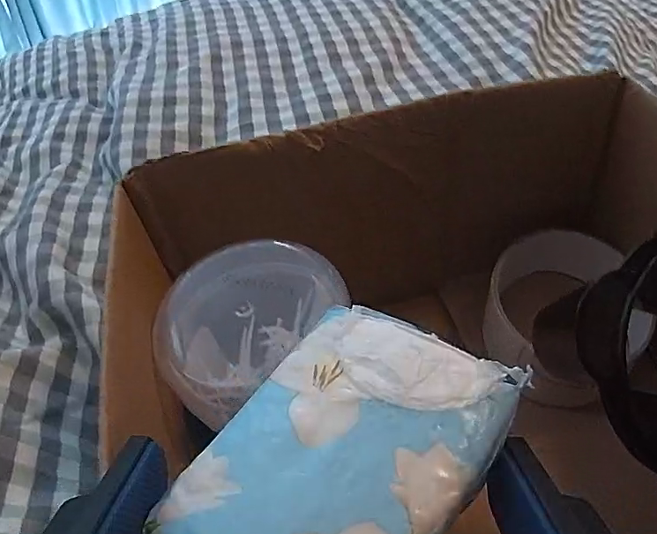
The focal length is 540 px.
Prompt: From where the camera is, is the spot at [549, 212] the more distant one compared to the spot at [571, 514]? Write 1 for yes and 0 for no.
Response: 1

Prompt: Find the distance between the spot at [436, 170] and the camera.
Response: About 0.217 metres

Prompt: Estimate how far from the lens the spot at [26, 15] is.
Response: About 1.811 metres

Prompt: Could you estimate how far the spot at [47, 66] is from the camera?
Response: About 0.466 metres

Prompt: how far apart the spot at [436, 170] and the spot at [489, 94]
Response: About 0.039 metres

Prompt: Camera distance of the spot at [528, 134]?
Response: About 0.216 metres

